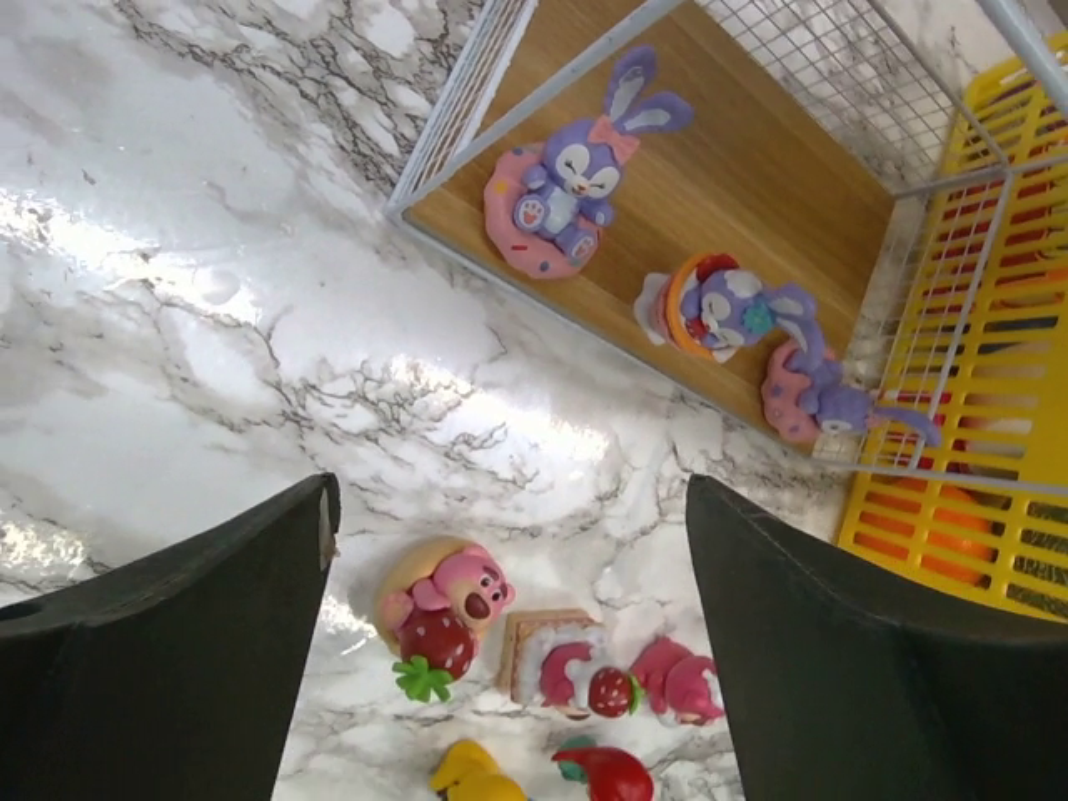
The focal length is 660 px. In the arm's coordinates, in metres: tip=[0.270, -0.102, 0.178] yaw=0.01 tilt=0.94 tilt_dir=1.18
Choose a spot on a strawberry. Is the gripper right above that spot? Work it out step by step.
Strawberry: at (439, 646)
Where the gripper would land: (352, 439)
Error right in the image ≈ 0.022 m
Error up in the image ≈ -0.081 m
Image right, in the arm's axes = (cos(yaw), sin(yaw)) = (cos(0.01), sin(0.01)) = (1.000, 0.010)
Image up, in the arm's axes = (-sin(yaw), cos(yaw)) = (-0.010, 1.000)
Move = error right × image right + error up × image up = 0.022 × (1.000, 0.010) + (-0.081) × (-0.010, 1.000) = (0.023, -0.081) m
New position = tip + move = (0.270, -0.102) + (0.023, -0.081) = (0.293, -0.183) m
Length of the move = √(0.023² + (-0.081)²) = 0.084 m
Lined up (within 0.02 m)? 0.084 ≥ 0.02, so no
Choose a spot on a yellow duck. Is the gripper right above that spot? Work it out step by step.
Yellow duck: at (469, 775)
Where the gripper would land: (352, 439)
Error right in the image ≈ 0.046 m
Error up in the image ≈ -0.158 m
Image right, in the arm's axes = (cos(yaw), sin(yaw)) = (cos(0.01), sin(0.01)) = (1.000, 0.010)
Image up, in the arm's axes = (-sin(yaw), cos(yaw)) = (-0.010, 1.000)
Move = error right × image right + error up × image up = 0.046 × (1.000, 0.010) + (-0.158) × (-0.010, 1.000) = (0.048, -0.158) m
New position = tip + move = (0.270, -0.102) + (0.048, -0.158) = (0.318, -0.260) m
Length of the move = √(0.048² + (-0.158)²) = 0.165 m
Lined up (within 0.02 m)? 0.165 ≥ 0.02, so no
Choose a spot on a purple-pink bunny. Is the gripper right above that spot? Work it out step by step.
Purple-pink bunny: at (576, 174)
Where the gripper would land: (352, 439)
Error right in the image ≈ 0.082 m
Error up in the image ≈ 0.114 m
Image right, in the arm's axes = (cos(yaw), sin(yaw)) = (cos(0.01), sin(0.01)) = (1.000, 0.010)
Image up, in the arm's axes = (-sin(yaw), cos(yaw)) = (-0.010, 1.000)
Move = error right × image right + error up × image up = 0.082 × (1.000, 0.010) + 0.114 × (-0.010, 1.000) = (0.081, 0.115) m
New position = tip + move = (0.270, -0.102) + (0.081, 0.115) = (0.351, 0.013) m
Length of the move = √(0.081² + 0.115²) = 0.141 m
Lined up (within 0.02 m)? 0.141 ≥ 0.02, so no
